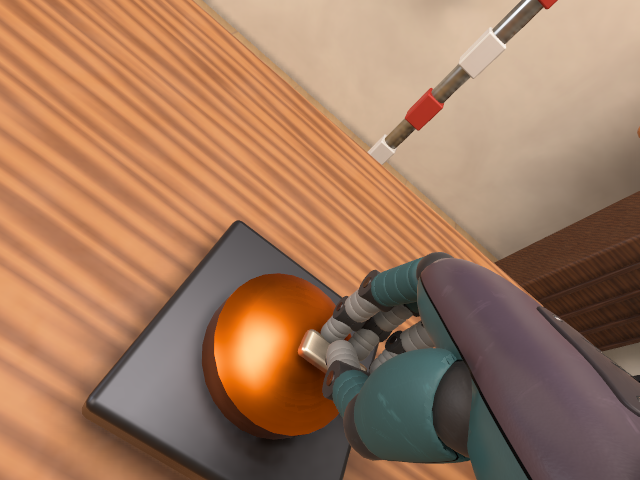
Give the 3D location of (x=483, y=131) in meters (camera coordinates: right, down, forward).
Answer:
(0.800, -0.531, 1.772)

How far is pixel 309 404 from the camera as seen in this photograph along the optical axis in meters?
0.18

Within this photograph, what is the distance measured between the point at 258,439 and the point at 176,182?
18.7 centimetres

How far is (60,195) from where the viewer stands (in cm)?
22.4

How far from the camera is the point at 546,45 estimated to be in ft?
4.84

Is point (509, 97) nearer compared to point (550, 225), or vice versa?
point (509, 97)

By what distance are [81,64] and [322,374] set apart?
291mm

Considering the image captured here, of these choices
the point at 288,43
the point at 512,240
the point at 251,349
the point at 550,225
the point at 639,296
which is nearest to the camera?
the point at 251,349

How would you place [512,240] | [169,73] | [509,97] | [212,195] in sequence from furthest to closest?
[512,240] > [509,97] > [169,73] > [212,195]

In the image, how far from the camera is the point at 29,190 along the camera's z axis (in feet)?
0.71

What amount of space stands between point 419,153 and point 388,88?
0.38 m

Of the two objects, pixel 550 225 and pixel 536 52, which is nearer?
pixel 536 52

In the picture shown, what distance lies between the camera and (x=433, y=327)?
0.361 feet

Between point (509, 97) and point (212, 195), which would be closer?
point (212, 195)

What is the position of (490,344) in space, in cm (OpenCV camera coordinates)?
(4.1, 2.5, 8.8)

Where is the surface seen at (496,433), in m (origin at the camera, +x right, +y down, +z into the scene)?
(0.036, 0.039, 0.073)

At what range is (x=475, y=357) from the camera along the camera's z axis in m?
0.09

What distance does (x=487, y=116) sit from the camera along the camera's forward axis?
1.72m

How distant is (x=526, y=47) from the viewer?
1502 millimetres

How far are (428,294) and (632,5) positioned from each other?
1.85m

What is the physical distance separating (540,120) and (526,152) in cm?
16.3

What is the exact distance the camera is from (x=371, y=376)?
113mm
